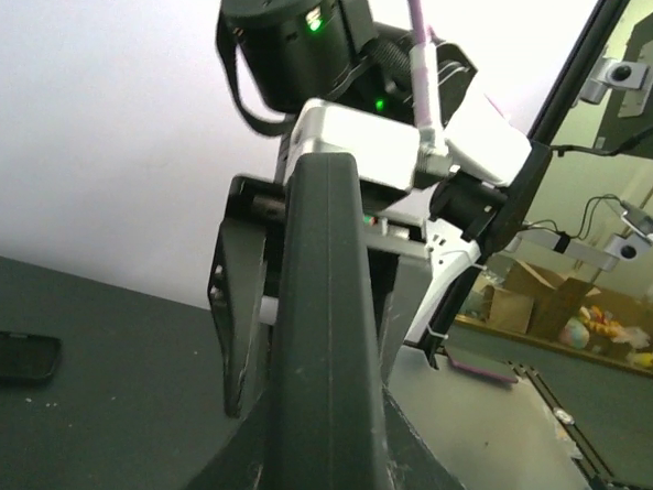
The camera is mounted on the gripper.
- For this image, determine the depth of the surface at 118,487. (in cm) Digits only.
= 42.5
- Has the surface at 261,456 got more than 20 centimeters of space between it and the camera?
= No
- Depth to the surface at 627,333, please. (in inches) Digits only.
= 119.2
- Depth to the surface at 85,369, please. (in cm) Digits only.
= 53.8
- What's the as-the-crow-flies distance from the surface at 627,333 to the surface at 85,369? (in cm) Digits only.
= 350.2
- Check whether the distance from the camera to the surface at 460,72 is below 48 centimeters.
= Yes
